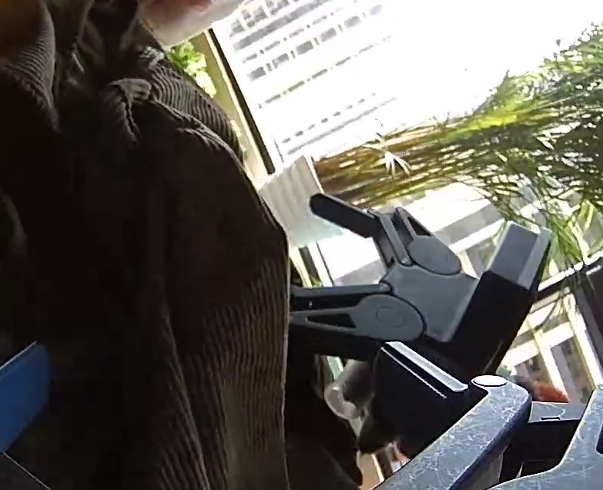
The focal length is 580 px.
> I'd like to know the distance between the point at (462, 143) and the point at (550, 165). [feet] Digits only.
1.0
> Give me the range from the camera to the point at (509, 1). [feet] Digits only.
7.6
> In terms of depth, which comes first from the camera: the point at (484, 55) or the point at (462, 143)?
point at (462, 143)
